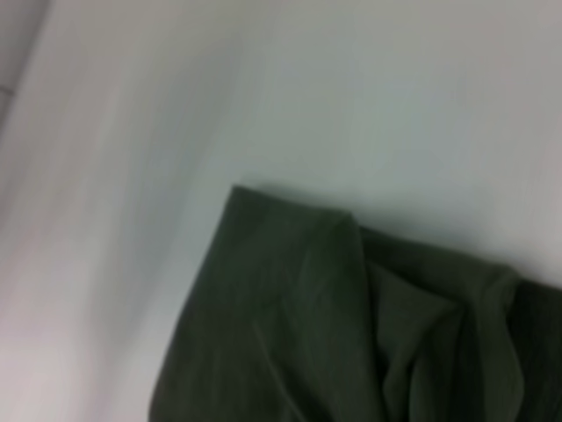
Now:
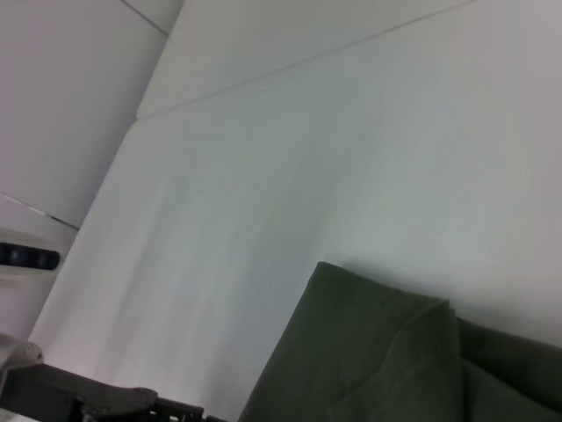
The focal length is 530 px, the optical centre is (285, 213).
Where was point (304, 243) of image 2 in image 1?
[278, 127]
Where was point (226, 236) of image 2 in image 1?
[186, 112]
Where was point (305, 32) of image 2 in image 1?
out of view
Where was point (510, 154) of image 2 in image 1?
[522, 40]
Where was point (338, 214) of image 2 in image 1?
[318, 98]
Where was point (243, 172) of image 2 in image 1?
[202, 35]
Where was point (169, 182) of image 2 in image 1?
[111, 39]
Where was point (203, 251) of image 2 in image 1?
[160, 128]
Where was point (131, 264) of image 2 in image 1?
[76, 134]
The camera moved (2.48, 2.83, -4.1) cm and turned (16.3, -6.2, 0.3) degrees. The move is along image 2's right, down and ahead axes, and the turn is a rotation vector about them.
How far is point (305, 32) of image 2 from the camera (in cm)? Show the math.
In image 1: out of view, so can't triangulate
Depth ≈ 65.6 cm
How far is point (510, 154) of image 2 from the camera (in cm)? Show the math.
In image 1: (522, 40)
Lens distortion: small
Corrected for the turn = (522, 40) rotated by (-16.3, 6.2, -0.3) degrees = (580, 190)
Disparity in x = 580 - 510 = 70 px
Pixels from centre = 580 - 285 = 295 px
Depth = (focal length * move right - pixels from centre * move ahead) / disparity = (530 * 2.48 - 295 * (-4.1)) / 70 = (1314.4 - (-1209.5)) / 70 = 2523.9 / 70 = 36.1 cm
